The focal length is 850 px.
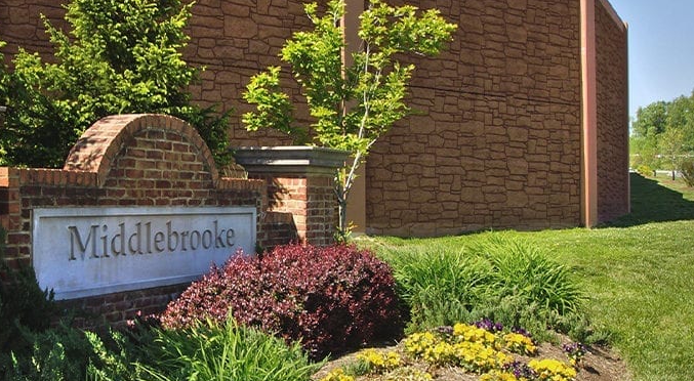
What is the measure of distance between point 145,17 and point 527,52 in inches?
461

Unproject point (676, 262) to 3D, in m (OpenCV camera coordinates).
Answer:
(4.51, 1.01, 12.82)

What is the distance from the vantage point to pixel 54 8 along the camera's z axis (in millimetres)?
10835

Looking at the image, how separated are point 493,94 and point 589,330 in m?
10.3

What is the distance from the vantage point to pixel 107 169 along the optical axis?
6.07 m

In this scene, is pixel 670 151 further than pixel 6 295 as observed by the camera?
Yes

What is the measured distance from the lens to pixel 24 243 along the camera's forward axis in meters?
5.42

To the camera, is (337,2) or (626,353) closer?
(626,353)

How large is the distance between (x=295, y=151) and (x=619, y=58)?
751 inches

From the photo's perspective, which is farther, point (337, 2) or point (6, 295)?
point (337, 2)

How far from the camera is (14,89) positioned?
22.5ft

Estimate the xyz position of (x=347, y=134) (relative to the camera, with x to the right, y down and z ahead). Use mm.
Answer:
(-24, -785, 12147)

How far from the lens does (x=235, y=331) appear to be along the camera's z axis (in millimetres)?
5256

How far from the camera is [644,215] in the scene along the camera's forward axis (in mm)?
23974

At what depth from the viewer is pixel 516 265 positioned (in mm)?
8346

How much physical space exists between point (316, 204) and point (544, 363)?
298 centimetres

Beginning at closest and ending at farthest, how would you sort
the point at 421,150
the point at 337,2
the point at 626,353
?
the point at 626,353
the point at 337,2
the point at 421,150

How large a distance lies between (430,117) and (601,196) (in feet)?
25.5

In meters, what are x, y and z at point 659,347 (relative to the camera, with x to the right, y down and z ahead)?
(2.72, 1.40, 8.11)

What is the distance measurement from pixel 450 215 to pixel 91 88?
32.3ft

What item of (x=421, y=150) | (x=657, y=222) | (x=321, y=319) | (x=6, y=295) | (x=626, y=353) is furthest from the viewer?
(x=657, y=222)

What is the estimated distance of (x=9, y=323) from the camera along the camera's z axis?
198 inches

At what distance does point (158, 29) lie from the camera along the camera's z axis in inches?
326
